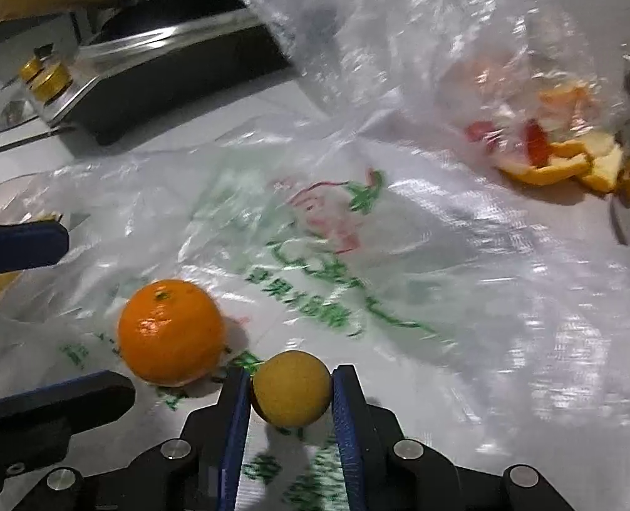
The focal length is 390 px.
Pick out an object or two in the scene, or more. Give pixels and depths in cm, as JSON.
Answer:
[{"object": "printed plastic bag", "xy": [357, 266], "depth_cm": 15.0}, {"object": "orange", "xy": [170, 333], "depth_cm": 13.3}, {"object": "small yellow fruit", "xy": [290, 388], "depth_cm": 11.0}]

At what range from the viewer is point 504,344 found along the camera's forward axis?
0.11m

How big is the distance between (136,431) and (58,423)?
74mm

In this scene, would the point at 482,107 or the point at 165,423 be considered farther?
the point at 482,107

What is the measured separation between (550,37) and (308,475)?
362 mm

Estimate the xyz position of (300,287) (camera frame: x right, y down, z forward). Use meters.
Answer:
(-0.007, 0.016, 0.191)

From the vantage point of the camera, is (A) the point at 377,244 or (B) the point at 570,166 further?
(B) the point at 570,166

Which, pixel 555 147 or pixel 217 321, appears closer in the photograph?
pixel 217 321

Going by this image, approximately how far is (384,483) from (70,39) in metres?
1.43

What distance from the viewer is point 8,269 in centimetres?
10.9

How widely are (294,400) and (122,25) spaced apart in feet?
1.55

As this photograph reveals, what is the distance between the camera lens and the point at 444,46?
221 mm

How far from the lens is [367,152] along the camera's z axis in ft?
0.53

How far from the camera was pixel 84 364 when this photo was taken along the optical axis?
160 mm

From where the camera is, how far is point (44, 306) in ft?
0.54

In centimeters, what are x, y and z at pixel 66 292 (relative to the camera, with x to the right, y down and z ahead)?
(-13.0, 1.8, 17.2)

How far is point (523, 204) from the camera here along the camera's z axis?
23.4cm

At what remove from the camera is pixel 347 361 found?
0.16 m
